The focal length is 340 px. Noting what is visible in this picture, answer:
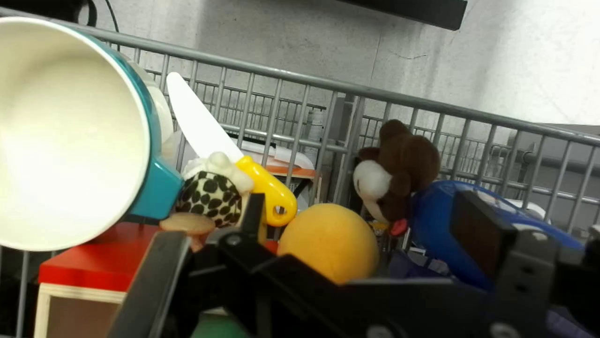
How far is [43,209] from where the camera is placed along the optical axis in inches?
8.55

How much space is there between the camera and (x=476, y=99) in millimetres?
981

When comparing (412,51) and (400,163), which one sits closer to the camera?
(400,163)

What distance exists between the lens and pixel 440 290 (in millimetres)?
93

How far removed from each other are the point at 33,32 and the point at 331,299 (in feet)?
0.693

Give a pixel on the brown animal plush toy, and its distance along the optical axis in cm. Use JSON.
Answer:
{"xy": [405, 162], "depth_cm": 21.5}

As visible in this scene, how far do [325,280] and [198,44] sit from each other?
3.192 ft

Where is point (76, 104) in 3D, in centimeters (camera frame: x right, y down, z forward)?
(-14.0, -4.0, 21.6)

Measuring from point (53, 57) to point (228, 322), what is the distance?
0.597 ft

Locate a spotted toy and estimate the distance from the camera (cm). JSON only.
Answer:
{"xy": [209, 195], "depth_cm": 22.4}

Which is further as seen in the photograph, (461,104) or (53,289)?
(461,104)

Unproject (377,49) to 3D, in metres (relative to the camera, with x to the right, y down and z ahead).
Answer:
(0.217, -0.332, 0.955)

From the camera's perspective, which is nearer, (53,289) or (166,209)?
(53,289)

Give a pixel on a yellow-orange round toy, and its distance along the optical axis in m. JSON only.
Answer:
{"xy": [330, 242], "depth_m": 0.212}

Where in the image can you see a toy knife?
(267, 193)

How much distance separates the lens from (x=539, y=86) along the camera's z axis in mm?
981

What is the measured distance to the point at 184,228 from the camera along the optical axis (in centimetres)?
20.3

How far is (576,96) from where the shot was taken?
98.7 centimetres

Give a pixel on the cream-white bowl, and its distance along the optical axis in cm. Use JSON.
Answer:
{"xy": [65, 141], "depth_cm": 22.3}

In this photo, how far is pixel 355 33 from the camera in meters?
0.948

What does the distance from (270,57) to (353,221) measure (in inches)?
32.00

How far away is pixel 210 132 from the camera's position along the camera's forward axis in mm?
243
